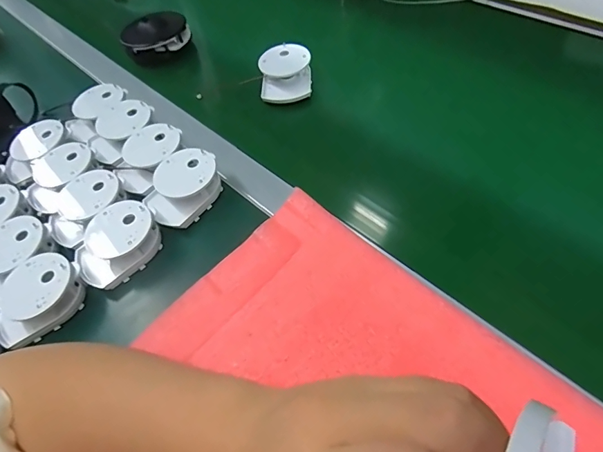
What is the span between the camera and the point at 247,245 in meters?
0.371

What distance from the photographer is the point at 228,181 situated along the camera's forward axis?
456 mm

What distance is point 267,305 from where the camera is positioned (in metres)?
0.339

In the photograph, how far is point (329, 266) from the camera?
1.130 ft

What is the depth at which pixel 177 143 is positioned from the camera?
446 mm

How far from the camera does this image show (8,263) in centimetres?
37.8

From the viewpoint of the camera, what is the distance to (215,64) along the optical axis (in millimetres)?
1236

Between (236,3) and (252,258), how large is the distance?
95.6 centimetres

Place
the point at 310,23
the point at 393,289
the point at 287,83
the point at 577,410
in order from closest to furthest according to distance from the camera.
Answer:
the point at 577,410 → the point at 393,289 → the point at 287,83 → the point at 310,23

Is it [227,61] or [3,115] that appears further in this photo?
[227,61]

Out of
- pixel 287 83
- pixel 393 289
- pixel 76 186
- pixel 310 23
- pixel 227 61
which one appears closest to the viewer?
pixel 393 289

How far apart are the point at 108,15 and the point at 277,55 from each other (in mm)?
945

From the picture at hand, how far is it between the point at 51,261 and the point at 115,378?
0.655ft

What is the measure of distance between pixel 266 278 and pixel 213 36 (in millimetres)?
1043

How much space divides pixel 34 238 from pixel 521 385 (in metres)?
0.423

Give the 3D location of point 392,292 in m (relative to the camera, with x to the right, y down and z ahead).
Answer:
(0.071, 0.052, 0.326)

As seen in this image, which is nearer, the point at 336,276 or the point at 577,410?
the point at 577,410

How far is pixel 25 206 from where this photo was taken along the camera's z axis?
0.441 meters

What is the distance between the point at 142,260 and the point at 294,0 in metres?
0.833

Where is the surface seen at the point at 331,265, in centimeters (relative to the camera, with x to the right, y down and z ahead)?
(2.5, 3.3, 34.4)

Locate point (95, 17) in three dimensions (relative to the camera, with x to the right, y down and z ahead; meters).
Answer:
(-0.603, -0.609, 1.221)

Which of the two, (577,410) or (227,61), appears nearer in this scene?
(577,410)

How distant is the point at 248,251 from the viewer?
36.7 cm
